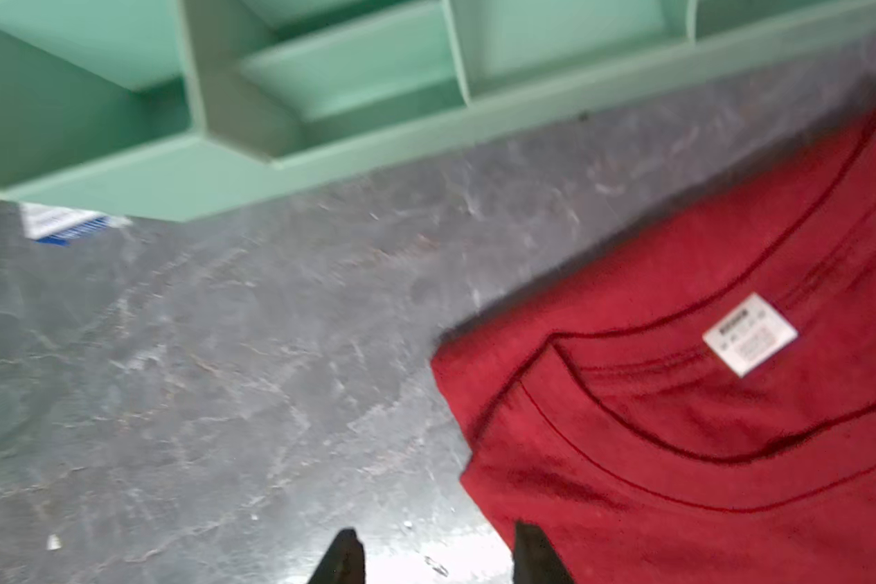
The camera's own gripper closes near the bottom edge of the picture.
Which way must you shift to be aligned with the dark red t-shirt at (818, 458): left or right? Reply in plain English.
To bring the tool in line with the dark red t-shirt at (818, 458), nudge it right.
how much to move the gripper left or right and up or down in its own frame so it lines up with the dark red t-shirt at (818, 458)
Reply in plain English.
The alignment correction needed for the dark red t-shirt at (818, 458) in gripper coordinates is 15.0 centimeters to the right and 4.7 centimeters down.
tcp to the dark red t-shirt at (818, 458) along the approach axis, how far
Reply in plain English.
The approach depth from the fingertips to the dark red t-shirt at (818, 458) is about 7.4 centimeters.
